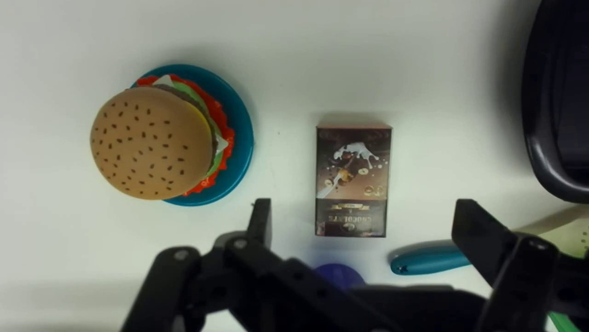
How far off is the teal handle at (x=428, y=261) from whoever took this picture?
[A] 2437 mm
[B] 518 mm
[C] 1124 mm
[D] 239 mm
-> [D]
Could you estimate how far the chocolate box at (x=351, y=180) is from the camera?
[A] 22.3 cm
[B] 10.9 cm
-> [A]
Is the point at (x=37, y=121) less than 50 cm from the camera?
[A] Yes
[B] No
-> [A]
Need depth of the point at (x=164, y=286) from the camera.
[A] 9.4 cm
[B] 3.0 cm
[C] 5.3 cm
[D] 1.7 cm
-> [A]
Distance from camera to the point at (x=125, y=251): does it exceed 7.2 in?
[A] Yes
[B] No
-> [A]
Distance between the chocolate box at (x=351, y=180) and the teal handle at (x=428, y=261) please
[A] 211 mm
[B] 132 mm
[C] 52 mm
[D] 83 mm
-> [D]
